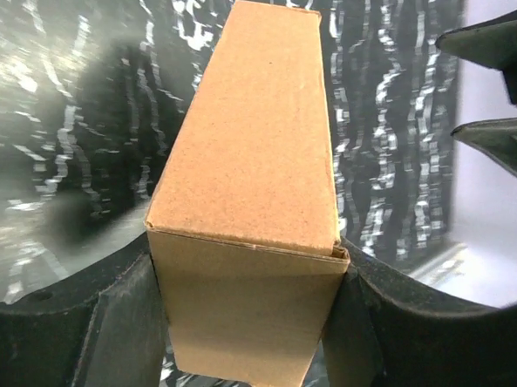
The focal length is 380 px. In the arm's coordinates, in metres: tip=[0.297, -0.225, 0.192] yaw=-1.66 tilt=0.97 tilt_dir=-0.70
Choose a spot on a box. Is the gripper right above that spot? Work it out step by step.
Box: pixel (249, 256)
Spot straight below the gripper: (98, 180)
Offset right in the image ≈ -0.032 m (as if seen from straight overhead; perspective puts the point's pixel right of the landing spot)
Offset up in the image ≈ 0.005 m (as if seen from straight overhead; perspective puts the point's pixel below the landing spot)
Image right, in the arm's axes = (cos(yaw), sin(yaw)) = (cos(-1.66), sin(-1.66)) = (-0.089, -0.996)
Image up, in the arm's axes = (-sin(yaw), cos(yaw)) = (0.996, -0.089)
Move = offset right × image right + offset up × image up = -0.032 × (-0.089, -0.996) + 0.005 × (0.996, -0.089) = (0.008, 0.031) m
New position = tip + move = (0.297, -0.225) + (0.008, 0.031) = (0.305, -0.194) m
Distance to move = √(0.008² + 0.031²) = 0.032 m
Lined up (within 0.02 m)? 0.032 ≥ 0.02, so no
